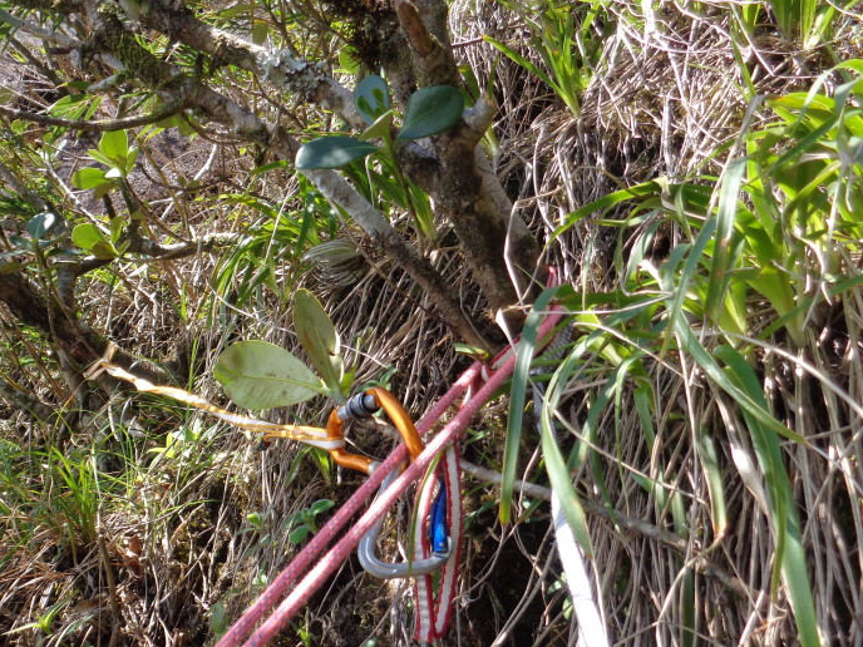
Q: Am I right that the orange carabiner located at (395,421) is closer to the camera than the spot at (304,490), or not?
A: yep
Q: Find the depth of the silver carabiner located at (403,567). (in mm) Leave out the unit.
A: 617
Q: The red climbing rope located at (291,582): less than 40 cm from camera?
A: nope
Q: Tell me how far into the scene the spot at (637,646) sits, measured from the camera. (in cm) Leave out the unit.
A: 61
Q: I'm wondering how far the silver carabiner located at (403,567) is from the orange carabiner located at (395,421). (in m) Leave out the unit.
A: 0.10
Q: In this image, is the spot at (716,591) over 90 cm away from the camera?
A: nope
